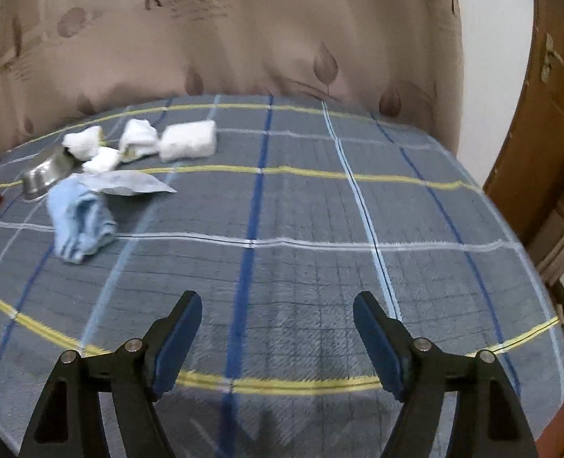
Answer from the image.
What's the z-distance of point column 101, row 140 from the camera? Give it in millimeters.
287 millimeters

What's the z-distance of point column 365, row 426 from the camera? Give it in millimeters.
98 millimeters

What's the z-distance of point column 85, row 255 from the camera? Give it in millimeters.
164 millimeters

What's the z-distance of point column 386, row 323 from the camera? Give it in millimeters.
83 millimeters

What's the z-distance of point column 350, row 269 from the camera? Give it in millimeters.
179 millimeters

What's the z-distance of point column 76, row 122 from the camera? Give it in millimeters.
414 millimeters

